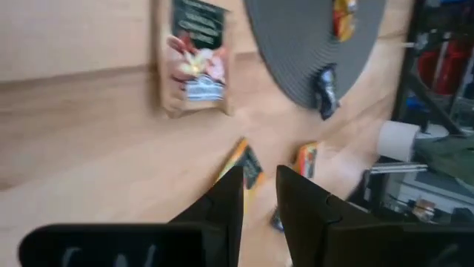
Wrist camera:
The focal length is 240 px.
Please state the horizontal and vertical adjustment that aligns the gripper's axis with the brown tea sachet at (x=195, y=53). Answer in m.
left 0.039 metres and up 0.053 metres
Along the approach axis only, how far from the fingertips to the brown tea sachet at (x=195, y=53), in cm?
about 6.9 centimetres
